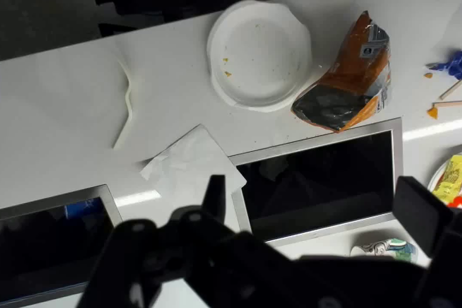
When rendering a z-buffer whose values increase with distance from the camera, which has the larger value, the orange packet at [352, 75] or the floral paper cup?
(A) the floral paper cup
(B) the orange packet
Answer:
(A) the floral paper cup
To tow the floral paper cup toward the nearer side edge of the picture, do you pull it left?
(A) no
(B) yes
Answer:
(A) no
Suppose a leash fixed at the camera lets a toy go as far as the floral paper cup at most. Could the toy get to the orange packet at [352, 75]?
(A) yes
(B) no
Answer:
(A) yes
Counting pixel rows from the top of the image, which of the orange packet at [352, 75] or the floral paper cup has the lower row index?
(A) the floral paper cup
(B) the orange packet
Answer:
(B) the orange packet
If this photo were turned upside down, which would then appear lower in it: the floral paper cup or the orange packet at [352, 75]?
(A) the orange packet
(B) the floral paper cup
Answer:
(A) the orange packet
